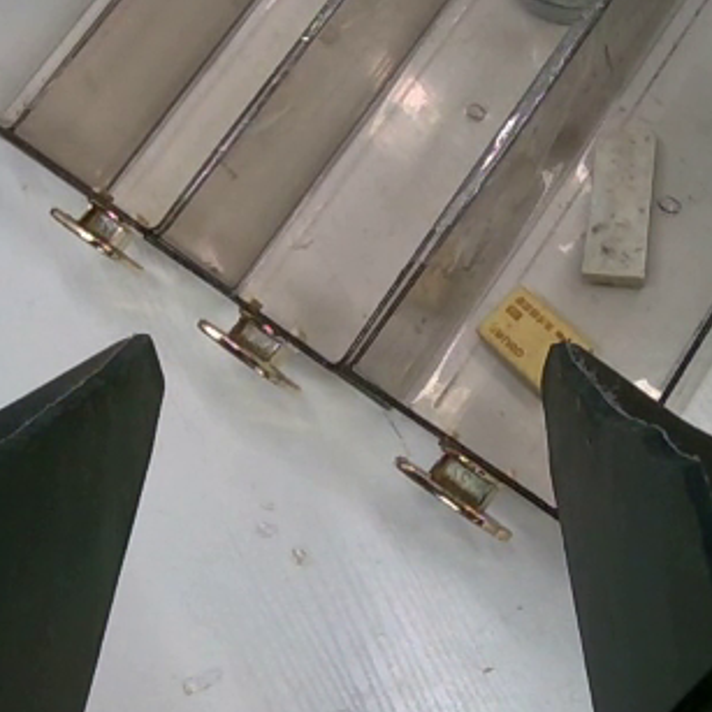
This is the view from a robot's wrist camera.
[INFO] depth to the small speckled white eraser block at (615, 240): 299 millimeters
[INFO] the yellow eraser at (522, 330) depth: 296 millimeters
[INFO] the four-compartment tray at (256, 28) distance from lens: 388 millimeters
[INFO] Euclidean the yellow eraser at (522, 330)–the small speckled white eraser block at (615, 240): 43 millimeters
